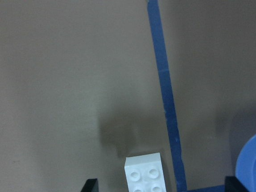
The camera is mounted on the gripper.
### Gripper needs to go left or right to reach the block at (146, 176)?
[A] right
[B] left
B

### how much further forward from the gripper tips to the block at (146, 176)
0.6 in

